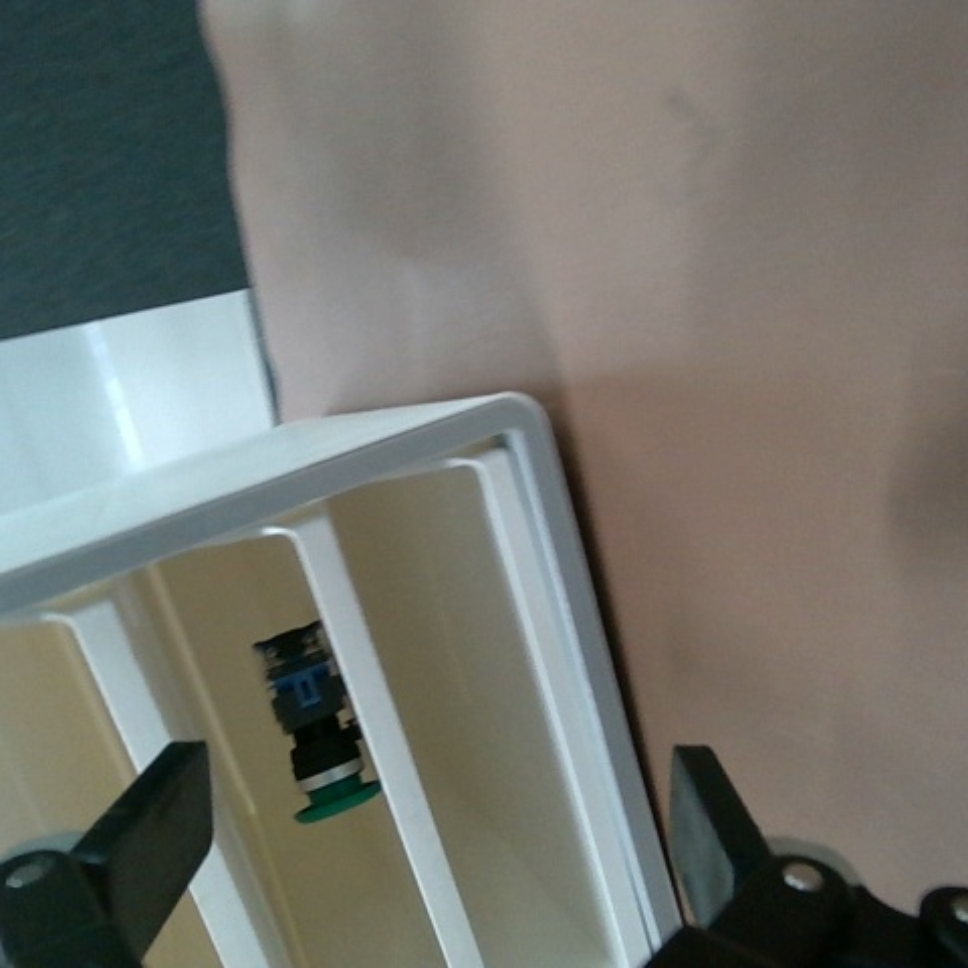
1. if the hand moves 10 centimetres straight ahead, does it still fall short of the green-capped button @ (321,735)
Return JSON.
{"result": true}
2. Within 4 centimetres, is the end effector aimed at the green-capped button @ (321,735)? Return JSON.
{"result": false}
